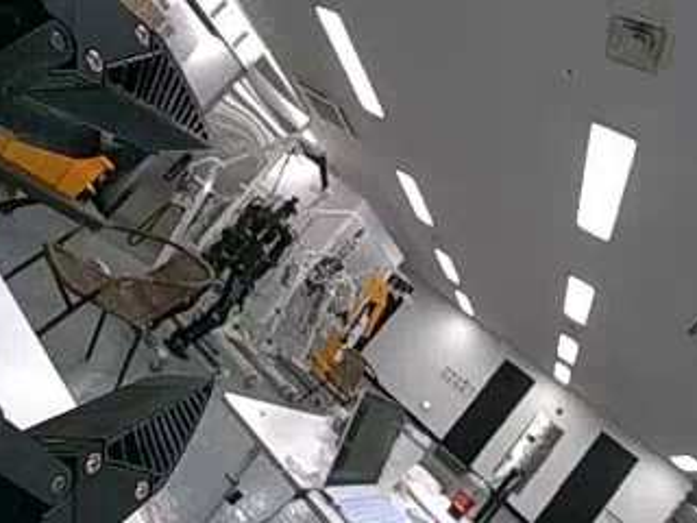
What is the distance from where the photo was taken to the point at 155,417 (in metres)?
0.15

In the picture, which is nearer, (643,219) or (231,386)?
(643,219)

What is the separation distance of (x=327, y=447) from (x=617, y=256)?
3.21 meters

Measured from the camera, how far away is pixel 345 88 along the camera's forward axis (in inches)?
189.56

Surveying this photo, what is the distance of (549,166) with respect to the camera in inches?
129.84

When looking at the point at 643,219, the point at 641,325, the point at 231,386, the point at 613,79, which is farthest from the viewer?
the point at 641,325

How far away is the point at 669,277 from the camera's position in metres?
3.34

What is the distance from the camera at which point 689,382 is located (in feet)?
14.89

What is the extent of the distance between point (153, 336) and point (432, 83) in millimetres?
2690

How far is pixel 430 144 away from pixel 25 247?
10.719ft

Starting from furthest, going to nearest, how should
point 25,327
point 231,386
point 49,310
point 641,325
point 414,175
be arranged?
point 414,175
point 641,325
point 231,386
point 49,310
point 25,327

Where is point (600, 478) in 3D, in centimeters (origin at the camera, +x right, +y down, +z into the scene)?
(388.5, 335.4, 704.1)

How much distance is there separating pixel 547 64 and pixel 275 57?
388.4 cm

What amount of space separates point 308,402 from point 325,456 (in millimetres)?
3629

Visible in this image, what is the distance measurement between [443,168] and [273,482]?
127.78 inches

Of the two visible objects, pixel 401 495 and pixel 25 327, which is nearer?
pixel 25 327

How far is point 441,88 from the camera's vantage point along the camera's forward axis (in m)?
3.50

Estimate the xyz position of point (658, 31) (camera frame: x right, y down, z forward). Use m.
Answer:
(1.282, -0.951, 1.856)

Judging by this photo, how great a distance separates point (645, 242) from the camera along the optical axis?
3201mm

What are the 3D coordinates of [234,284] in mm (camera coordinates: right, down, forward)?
(-809, 163, 3428)

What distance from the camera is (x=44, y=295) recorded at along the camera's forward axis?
2.69 metres

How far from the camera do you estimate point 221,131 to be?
5588 mm

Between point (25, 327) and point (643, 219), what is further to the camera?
point (643, 219)
